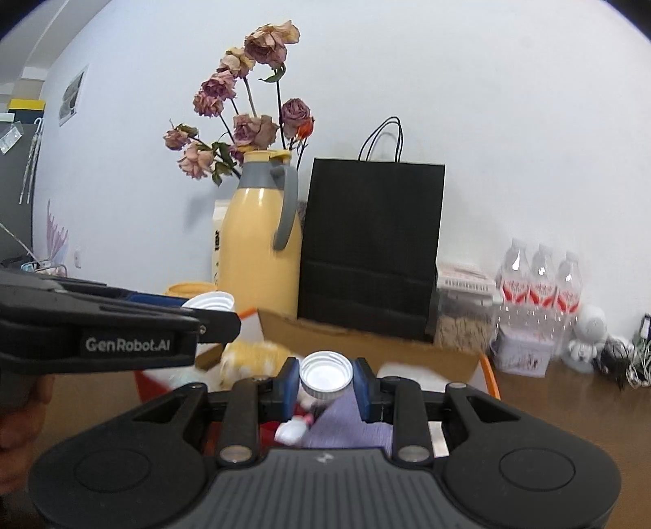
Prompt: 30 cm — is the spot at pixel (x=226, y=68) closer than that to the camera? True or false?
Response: false

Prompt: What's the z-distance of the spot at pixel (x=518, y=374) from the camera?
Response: 43.3 cm

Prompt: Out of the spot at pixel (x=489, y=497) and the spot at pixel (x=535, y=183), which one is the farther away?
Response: the spot at pixel (x=535, y=183)

